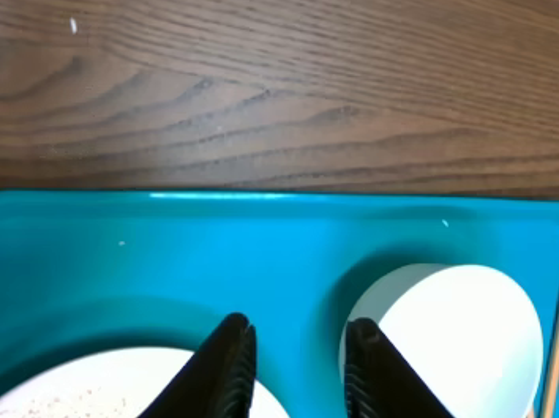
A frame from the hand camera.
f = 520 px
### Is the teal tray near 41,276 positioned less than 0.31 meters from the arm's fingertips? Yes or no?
yes

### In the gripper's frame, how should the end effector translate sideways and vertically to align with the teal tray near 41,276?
0.119 meters left / 0.081 meters down

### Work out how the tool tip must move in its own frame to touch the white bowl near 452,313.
0.079 meters right / 0.118 meters down / 0.133 meters forward

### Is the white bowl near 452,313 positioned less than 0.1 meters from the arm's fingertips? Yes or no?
no

